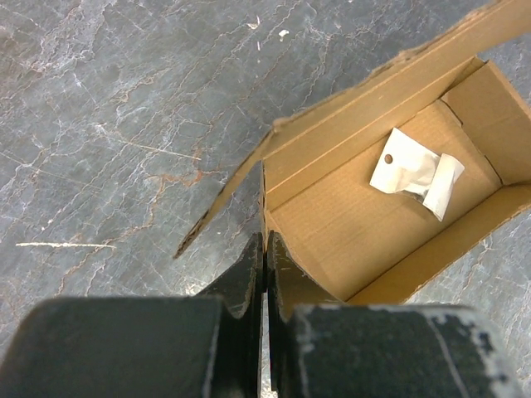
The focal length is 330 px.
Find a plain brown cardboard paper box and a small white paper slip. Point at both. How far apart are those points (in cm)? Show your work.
Plain brown cardboard paper box: at (371, 245), depth ≈ 24.6 cm
Small white paper slip: at (408, 167), depth ≈ 24.7 cm
Offset across the image ≈ 6.5 cm
Depth offset = 24.7 - 24.6 = 0.1 cm
Distance = sqrt(offset across the image^2 + depth offset^2) = sqrt(6.5^2 + 0.1^2) = 6.5 cm
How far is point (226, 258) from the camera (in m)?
0.24
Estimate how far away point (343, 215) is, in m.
0.25
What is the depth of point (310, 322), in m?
0.03
